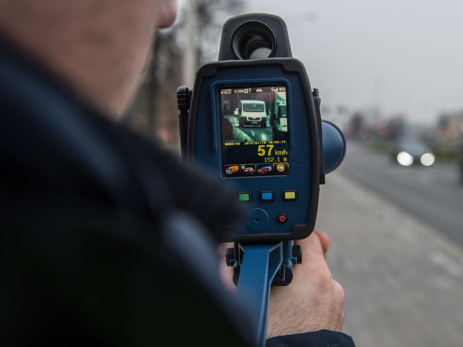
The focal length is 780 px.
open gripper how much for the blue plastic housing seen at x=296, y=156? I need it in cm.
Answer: 10.1 cm
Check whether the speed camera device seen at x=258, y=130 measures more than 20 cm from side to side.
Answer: No
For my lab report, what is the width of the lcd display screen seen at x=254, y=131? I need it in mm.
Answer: 53 mm
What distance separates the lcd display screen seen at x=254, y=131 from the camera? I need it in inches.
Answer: 24.2 in
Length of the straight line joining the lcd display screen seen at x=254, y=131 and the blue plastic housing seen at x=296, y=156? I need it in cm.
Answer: 4.0 cm
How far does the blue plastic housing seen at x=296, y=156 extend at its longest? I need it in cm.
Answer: 14.5 cm
